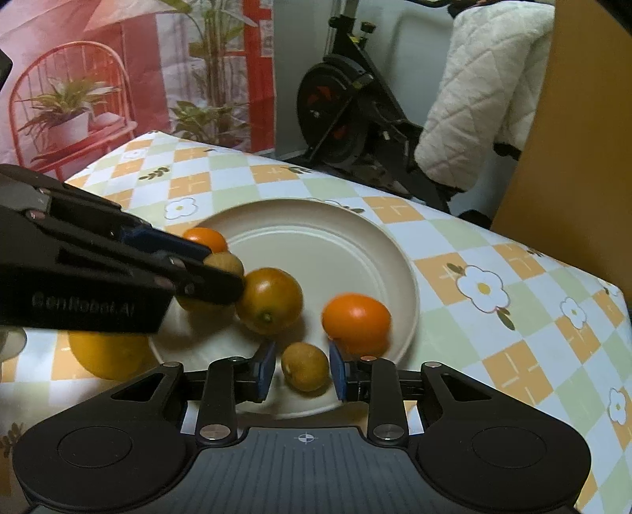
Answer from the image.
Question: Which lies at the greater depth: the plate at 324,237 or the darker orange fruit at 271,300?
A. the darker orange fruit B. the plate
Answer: B

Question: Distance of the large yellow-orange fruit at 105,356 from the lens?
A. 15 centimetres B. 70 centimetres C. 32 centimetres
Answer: A

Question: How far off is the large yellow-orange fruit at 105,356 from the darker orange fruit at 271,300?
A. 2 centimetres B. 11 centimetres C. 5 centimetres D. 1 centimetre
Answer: B

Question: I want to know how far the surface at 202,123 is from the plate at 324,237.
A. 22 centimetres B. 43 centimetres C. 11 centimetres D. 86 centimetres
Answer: D

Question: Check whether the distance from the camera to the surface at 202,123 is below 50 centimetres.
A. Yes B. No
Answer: B

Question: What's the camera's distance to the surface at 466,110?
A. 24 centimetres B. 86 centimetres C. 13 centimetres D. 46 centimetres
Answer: D

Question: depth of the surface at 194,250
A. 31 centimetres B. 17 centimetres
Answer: B

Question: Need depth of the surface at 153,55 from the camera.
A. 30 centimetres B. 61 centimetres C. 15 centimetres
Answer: B

